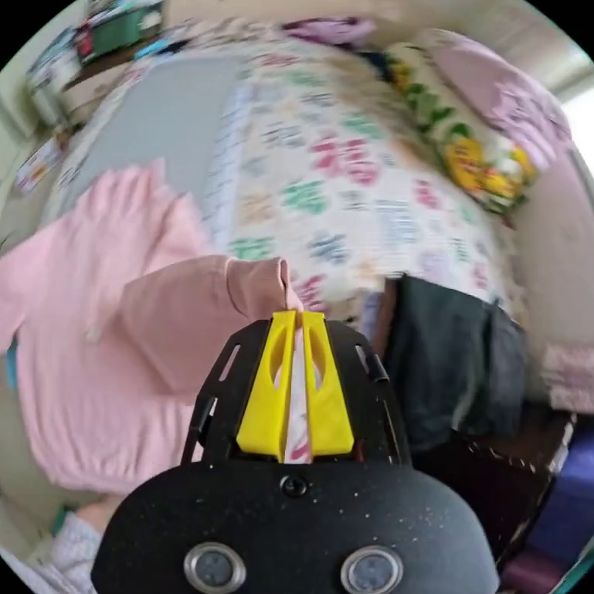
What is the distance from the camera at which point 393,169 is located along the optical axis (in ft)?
1.70

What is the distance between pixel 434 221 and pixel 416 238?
0.366 ft

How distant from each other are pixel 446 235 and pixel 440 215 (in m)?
0.07

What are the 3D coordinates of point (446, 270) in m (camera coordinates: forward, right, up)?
(0.472, 0.376, 0.074)

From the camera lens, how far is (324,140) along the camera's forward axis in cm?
49.3

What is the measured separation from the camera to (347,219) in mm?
439

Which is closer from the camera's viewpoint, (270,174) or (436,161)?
(270,174)

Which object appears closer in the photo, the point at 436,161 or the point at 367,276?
the point at 367,276

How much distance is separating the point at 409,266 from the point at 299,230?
0.837 feet

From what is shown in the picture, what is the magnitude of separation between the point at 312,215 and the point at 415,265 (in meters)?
0.26

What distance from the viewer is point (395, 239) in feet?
1.49

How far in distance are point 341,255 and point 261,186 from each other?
0.22 m

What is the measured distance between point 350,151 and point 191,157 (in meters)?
0.39

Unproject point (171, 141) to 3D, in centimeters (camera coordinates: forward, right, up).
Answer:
(37.5, -28.0, 35.7)

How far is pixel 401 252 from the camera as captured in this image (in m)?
0.45

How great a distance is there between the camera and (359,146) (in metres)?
0.51

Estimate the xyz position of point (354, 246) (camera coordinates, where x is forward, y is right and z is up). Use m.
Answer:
(0.425, 0.115, 0.103)

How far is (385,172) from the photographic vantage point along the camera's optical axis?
50.4cm

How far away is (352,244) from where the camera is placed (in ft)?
1.40

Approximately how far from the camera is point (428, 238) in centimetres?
48.0
